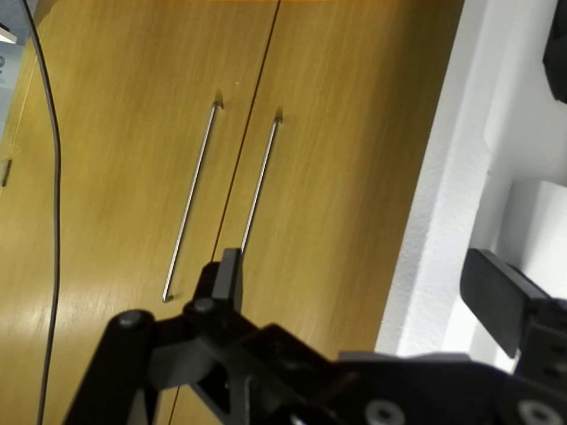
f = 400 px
Is the point at <38, 91> nearer to the camera than the point at <375, 205>, or the other way round?
I'd say the point at <375, 205>.
For this image, determine the depth of the wooden cupboard at <134, 177>.
About 133 cm.
Estimate depth: the point at <311, 74>.
The point at <311, 74> sits about 126 cm away.
What's the distance to the point at <172, 164> from the camera position?
About 131 cm from the camera.
Would you say the point at <84, 143> sits under 200 cm away from the camera? True or false?
true
How far into the scene is the point at <84, 45>, counting from the camera?
139 cm from the camera.
What is the distance between the camera and the point at <229, 131>?
It's 129 cm away.
What's the length of the vector from the point at <84, 45> to the wooden cupboard at <134, 177>?
I get 51 cm.
